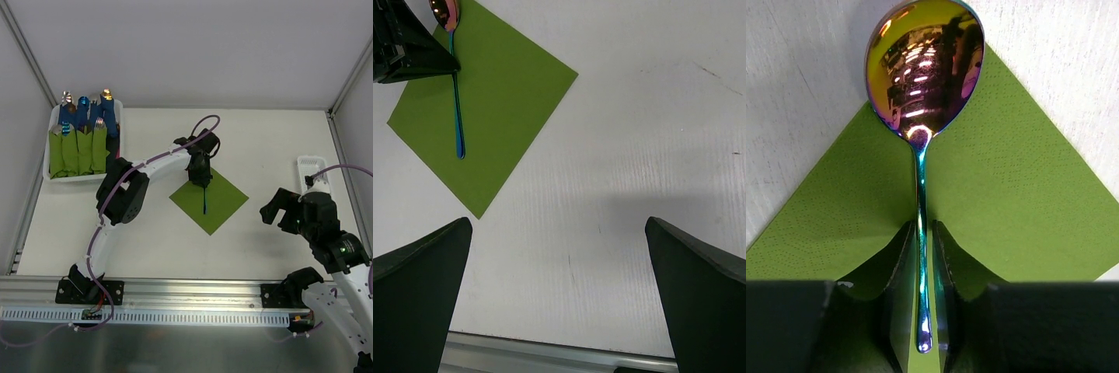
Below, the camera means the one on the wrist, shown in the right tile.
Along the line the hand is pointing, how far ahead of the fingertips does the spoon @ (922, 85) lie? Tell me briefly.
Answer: 1.0 centimeters.
